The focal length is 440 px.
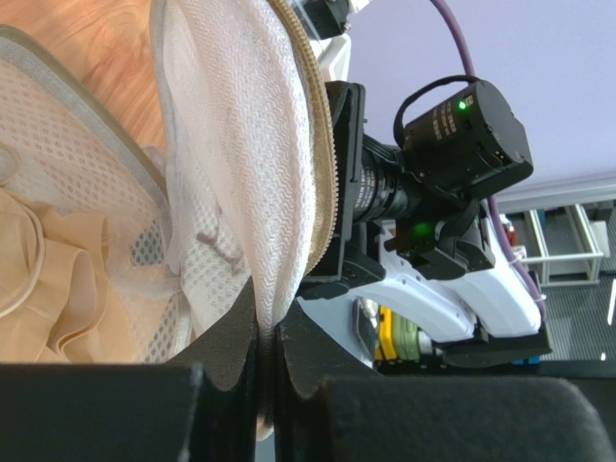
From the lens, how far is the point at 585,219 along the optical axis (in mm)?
4313

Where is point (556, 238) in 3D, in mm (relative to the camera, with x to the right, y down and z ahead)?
(2354, 68, 4395)

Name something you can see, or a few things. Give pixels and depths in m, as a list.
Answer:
- bra (23, 278): 0.222 m

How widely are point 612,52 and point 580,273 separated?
4.366 m

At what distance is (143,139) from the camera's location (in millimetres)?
352

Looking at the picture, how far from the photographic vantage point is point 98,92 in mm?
310

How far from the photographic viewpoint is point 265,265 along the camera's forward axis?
0.102 m

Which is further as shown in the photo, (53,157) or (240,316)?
(53,157)

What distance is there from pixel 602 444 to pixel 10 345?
259 millimetres

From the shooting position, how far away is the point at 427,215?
33.3 cm

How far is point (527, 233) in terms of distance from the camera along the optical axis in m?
4.466

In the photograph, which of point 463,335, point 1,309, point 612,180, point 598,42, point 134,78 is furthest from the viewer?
point 612,180

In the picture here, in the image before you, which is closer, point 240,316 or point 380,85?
point 240,316

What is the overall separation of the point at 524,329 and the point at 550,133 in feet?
1.099

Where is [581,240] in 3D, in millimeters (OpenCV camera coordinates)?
(2521, 85, 4299)

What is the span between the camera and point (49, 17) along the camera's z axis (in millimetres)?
277

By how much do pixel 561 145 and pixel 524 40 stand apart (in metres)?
0.181

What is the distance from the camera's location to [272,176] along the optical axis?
0.328 ft
